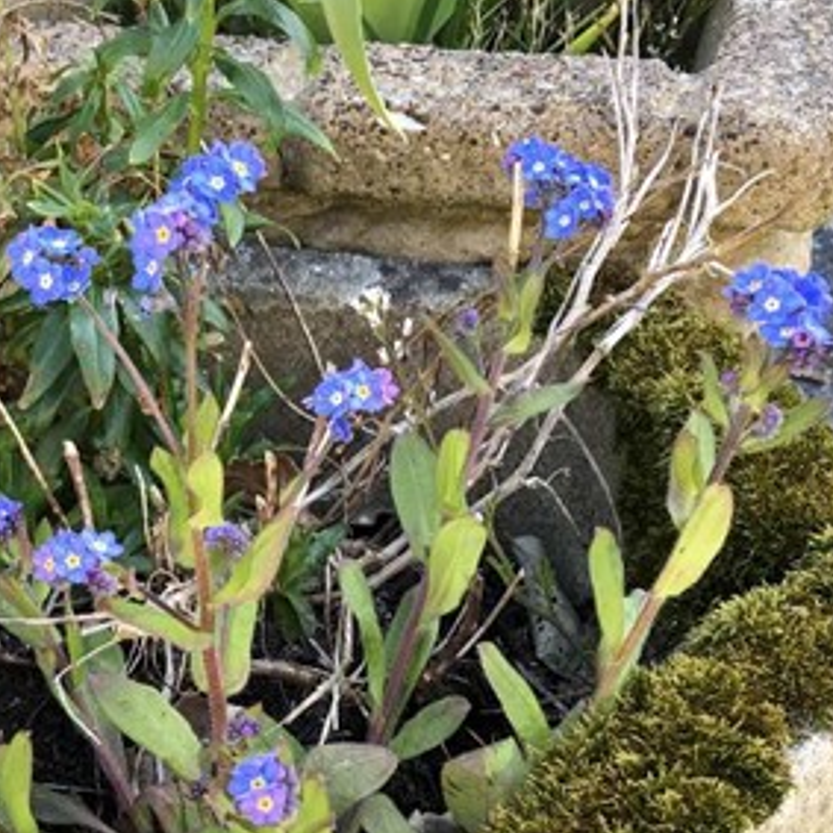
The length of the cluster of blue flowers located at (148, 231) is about 8.2 cm.
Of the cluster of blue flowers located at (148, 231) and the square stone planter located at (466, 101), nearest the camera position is the cluster of blue flowers.
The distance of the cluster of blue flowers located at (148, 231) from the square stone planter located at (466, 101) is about 24.2 cm.
